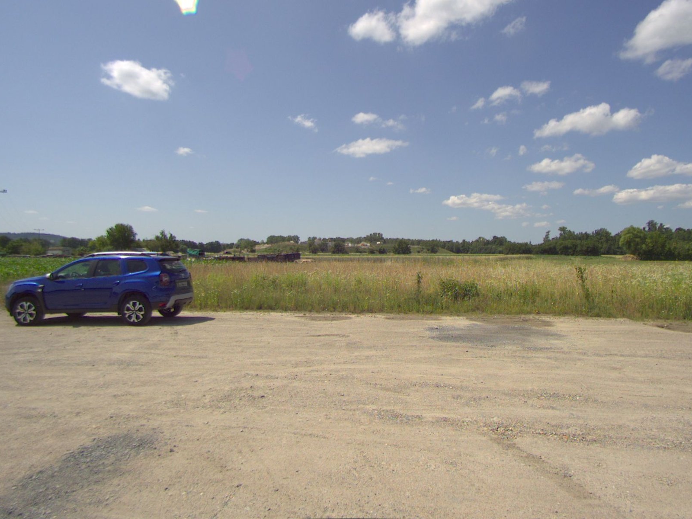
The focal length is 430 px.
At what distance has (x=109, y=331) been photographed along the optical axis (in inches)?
339

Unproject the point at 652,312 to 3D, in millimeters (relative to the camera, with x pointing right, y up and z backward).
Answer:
(8269, -1371, -11299)

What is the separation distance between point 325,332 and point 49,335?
5190mm

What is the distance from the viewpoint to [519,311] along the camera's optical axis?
11.7 m

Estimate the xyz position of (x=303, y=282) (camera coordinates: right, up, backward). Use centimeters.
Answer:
(-144, -75, -1450)

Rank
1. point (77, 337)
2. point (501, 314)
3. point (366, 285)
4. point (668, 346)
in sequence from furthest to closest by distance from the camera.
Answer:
1. point (366, 285)
2. point (501, 314)
3. point (77, 337)
4. point (668, 346)

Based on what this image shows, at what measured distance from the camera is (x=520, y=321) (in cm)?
1021

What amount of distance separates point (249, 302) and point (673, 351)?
10.6 metres

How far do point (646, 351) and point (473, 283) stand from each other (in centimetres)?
638

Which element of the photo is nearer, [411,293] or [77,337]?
[77,337]

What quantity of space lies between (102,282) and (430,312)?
8267mm

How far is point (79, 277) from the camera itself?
1017 centimetres

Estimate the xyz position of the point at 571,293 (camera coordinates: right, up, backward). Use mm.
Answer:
(6659, -978, -12395)

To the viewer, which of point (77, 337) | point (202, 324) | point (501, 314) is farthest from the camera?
point (501, 314)

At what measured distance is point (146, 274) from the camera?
32.9 feet

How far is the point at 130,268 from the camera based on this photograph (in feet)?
32.9

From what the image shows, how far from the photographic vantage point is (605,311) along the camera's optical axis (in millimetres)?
11532

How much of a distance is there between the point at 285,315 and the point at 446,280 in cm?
551

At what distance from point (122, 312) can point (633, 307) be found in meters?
13.2

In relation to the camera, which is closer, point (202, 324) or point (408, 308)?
point (202, 324)

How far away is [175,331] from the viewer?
8.46 meters

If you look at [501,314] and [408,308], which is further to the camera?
[408,308]

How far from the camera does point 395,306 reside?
12.5m
